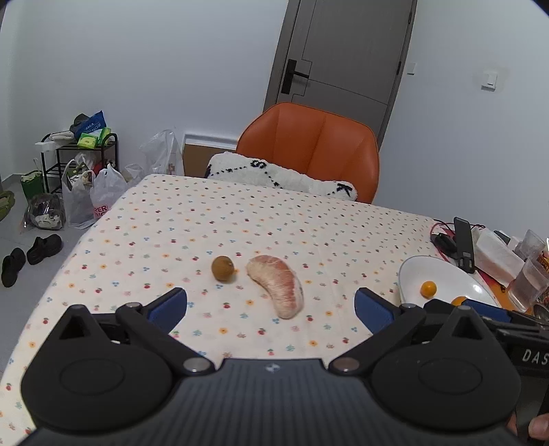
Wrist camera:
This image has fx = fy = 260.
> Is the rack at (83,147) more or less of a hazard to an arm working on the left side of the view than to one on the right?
more
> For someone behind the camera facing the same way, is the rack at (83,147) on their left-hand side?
yes
